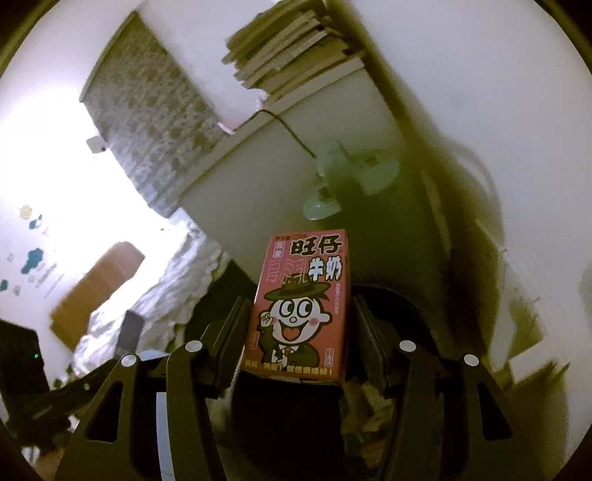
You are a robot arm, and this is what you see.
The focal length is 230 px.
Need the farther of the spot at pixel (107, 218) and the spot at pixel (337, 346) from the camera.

Of the spot at pixel (107, 218) and the spot at pixel (337, 346), the one with the larger depth is the spot at pixel (107, 218).

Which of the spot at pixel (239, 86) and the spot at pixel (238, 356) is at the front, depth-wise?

From the camera's viewpoint, the closer of the spot at pixel (239, 86) and the spot at pixel (238, 356) is the spot at pixel (238, 356).

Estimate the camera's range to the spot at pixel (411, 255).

From the lens, the spot at pixel (411, 255) is about 31.7 cm away.

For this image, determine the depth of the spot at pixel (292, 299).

Along the camera's viewing axis, the spot at pixel (292, 299) is 11.6 cm out.

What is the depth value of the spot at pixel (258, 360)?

From the lens, the spot at pixel (258, 360) is about 9.9 cm away.

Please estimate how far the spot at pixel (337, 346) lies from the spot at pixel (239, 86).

The distance from the spot at pixel (337, 346) to the spot at pixel (239, 86) is 179.6 cm.

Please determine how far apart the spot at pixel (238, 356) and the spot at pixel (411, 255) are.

The vector from the spot at pixel (238, 356) to the spot at pixel (411, 255) has a length of 30.2 cm.

